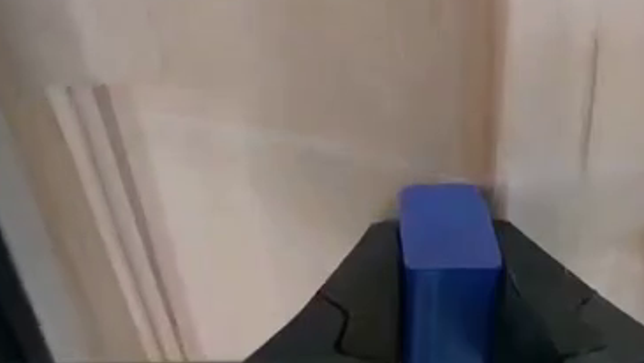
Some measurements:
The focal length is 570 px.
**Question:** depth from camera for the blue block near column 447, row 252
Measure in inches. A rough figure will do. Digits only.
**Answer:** 3

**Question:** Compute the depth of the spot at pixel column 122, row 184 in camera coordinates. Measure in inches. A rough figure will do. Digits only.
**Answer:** 4

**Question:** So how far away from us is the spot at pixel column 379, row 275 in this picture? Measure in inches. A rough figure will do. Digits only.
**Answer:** 3

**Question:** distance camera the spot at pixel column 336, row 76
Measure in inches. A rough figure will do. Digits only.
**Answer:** 4

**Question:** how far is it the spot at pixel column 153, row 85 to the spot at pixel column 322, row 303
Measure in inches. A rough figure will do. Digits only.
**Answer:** 2

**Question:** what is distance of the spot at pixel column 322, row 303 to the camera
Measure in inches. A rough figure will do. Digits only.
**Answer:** 3

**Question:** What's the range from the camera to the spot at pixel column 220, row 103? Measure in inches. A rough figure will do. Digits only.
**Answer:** 4

